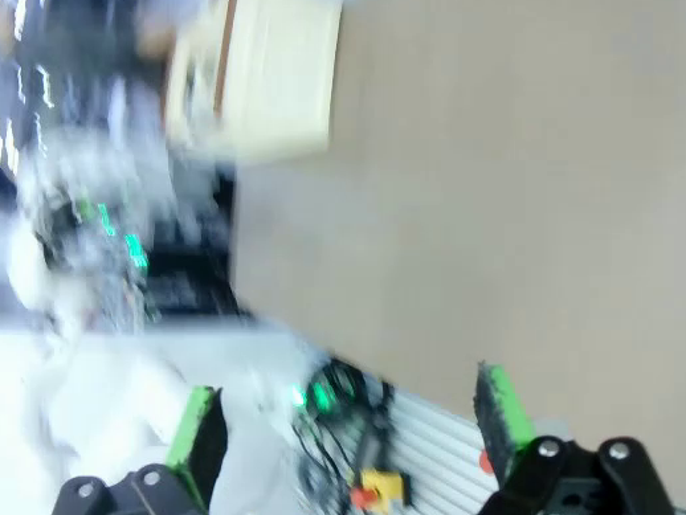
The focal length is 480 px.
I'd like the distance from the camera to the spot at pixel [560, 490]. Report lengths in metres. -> 0.092 m.
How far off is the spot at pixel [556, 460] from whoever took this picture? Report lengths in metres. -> Maybe 0.093 m.
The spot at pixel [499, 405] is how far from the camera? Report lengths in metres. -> About 0.123 m.
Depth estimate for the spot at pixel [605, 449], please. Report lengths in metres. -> Somewhere near 0.092 m.
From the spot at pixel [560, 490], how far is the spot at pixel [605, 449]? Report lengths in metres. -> approx 0.014 m
